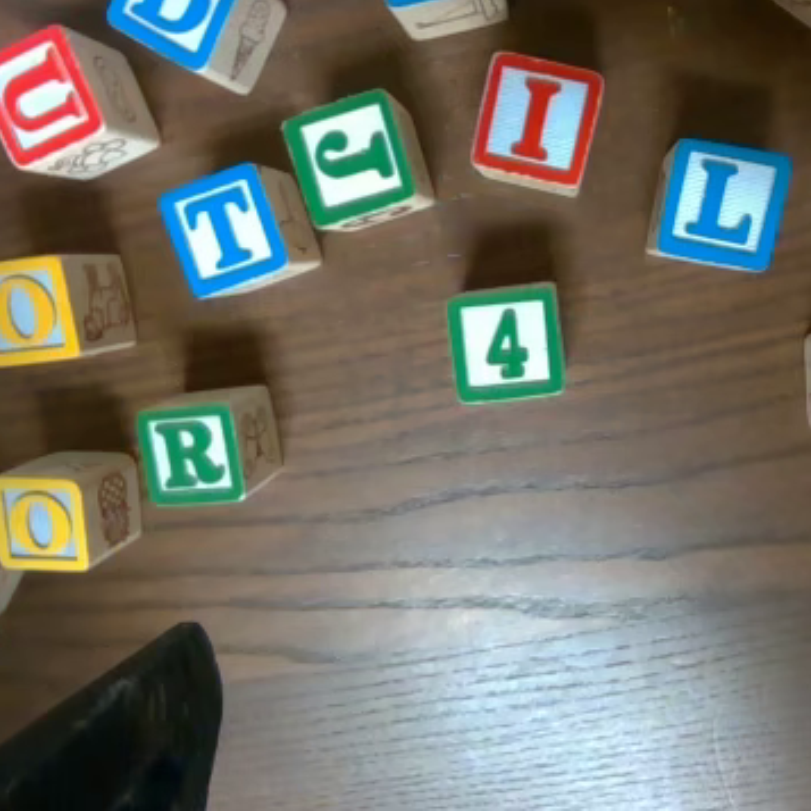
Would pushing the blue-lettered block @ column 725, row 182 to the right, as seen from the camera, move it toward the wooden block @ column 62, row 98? no
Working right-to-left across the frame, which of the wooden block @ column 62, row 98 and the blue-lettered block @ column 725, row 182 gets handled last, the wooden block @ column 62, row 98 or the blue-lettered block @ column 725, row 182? the wooden block
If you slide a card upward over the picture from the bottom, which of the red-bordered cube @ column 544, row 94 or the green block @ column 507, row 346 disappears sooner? the green block
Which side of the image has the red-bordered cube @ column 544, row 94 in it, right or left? right
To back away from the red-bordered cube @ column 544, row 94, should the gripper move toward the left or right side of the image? left
